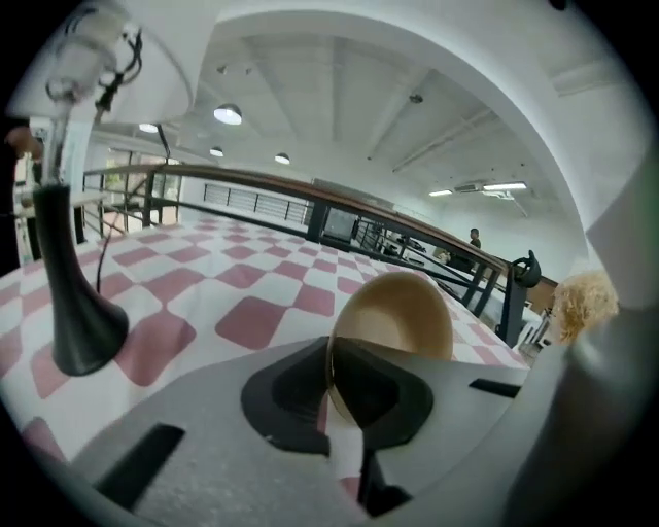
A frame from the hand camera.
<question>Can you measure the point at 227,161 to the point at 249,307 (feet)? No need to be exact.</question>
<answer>26</answer>
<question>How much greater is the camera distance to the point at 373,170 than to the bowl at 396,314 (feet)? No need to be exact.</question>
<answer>18</answer>
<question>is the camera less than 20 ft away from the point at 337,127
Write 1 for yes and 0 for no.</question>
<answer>1</answer>
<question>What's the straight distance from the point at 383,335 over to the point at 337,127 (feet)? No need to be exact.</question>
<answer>19</answer>
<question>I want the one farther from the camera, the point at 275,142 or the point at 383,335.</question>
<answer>point at 275,142</answer>
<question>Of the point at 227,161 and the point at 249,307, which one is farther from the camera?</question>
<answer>point at 227,161</answer>
